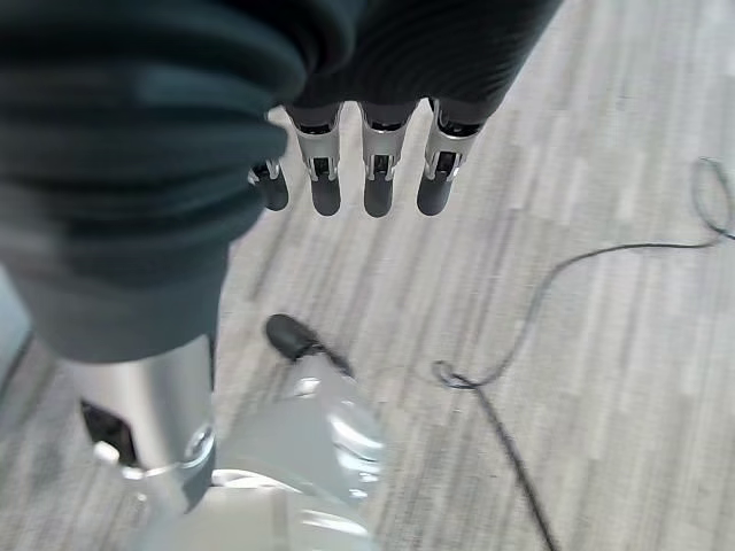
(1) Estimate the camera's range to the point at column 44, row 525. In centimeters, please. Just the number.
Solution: 57.6
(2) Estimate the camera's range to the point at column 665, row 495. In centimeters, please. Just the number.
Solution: 63.0
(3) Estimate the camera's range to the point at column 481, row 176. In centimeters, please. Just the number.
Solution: 73.1
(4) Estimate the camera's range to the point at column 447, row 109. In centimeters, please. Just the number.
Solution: 11.1
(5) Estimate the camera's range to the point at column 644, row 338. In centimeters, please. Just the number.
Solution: 68.0
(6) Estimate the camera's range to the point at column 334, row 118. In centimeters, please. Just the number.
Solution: 12.9
